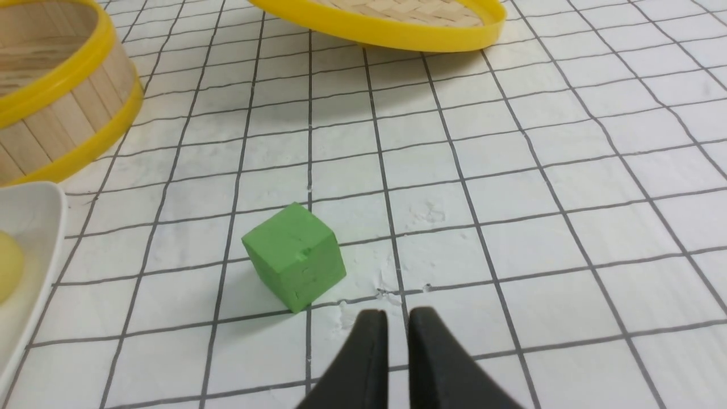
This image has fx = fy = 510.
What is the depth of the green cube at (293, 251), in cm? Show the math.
Actual size ≈ 4.8 cm
Endpoints: (267, 219), (326, 291)
Size in the image = √((326 - 267)² + (291 - 219)²) = 93 px
Depth = focal length · actual size / size in the image = 510 · 4.8 / 93 = 26.3 cm
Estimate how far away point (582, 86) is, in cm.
38.2
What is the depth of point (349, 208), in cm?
31.9
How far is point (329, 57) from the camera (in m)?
0.464
